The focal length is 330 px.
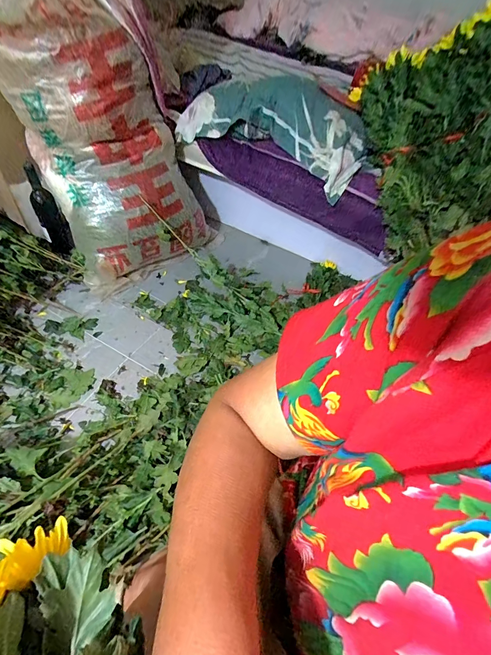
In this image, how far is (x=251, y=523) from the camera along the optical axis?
21.6cm

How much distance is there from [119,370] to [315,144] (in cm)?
75.1

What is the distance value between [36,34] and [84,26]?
9.9cm

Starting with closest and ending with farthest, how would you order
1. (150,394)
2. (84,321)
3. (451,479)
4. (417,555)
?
(451,479), (417,555), (150,394), (84,321)

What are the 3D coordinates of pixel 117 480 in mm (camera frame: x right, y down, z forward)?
(-281, 338, 655)

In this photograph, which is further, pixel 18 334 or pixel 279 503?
pixel 18 334

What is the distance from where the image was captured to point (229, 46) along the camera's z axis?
125.8cm

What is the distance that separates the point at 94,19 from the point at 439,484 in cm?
100.2

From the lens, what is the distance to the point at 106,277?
3.231 ft

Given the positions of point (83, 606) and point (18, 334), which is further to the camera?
point (18, 334)

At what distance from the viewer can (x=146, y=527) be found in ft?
1.895

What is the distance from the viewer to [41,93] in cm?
75.0

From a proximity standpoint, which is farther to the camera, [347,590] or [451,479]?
[347,590]

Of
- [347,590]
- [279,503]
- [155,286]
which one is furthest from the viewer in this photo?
[155,286]

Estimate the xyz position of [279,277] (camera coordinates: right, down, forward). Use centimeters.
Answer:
(11.5, -17.3, 125.0)

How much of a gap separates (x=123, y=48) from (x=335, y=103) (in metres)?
0.508

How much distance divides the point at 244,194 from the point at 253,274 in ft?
0.908

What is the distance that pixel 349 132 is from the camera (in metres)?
0.841

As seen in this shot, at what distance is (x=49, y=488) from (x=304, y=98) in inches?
39.65

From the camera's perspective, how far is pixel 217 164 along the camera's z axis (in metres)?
0.988

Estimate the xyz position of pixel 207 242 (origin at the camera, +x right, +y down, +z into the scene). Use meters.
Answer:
(-0.142, -0.287, 1.160)

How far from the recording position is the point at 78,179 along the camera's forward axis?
2.838 feet

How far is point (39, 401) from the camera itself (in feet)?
2.487
